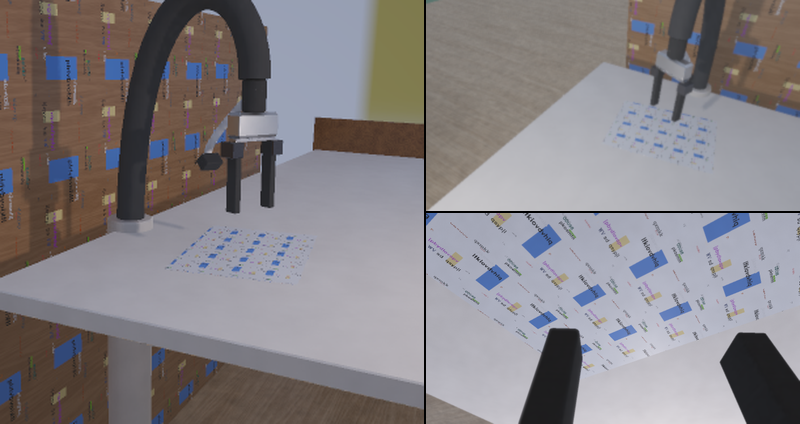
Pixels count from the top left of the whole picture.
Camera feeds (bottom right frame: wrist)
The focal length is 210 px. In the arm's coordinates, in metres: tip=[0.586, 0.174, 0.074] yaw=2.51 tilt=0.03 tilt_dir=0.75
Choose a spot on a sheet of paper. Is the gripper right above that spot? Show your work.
Sheet of paper: at (618, 275)
Where the gripper would land: (641, 265)
Error right in the picture: about -0.017 m
Error up in the picture: about -0.009 m
Picture right, in the arm's axes = (cos(yaw), sin(yaw)) = (cos(2.51), sin(2.51)) = (-0.807, 0.590)
Picture up, in the arm's axes = (-sin(yaw), cos(yaw)) = (-0.590, -0.807)
Move = error right * picture right + error up * picture up = -0.017 * (-0.807, 0.590) + (-0.009) * (-0.590, -0.807) = (0.019, -0.003) m
Goal = tip + move = (0.586, 0.174) + (0.019, -0.003) = (0.605, 0.171) m
Length of the move = sqrt(0.019^2 + (-0.003)^2) = 0.019 m
Lined up (within 0.02 m)? 0.019 < 0.02, so yes
